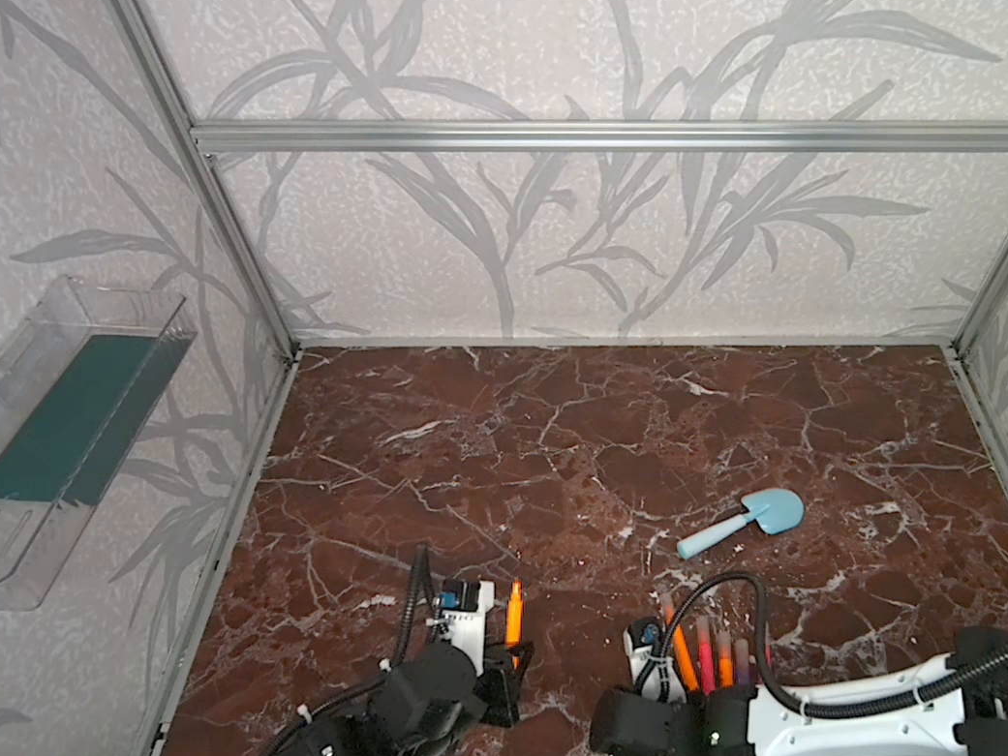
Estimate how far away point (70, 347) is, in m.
0.776
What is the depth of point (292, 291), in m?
1.190
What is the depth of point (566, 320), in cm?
125.4
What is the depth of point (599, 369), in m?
1.207
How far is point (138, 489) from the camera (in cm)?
89.3
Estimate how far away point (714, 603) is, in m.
0.938
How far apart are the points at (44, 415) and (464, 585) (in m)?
0.457
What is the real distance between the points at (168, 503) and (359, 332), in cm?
43.7
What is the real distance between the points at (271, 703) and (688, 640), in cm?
51.1
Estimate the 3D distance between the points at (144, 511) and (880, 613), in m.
0.956
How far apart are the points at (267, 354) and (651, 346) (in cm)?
66.6
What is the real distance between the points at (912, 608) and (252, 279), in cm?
108.0
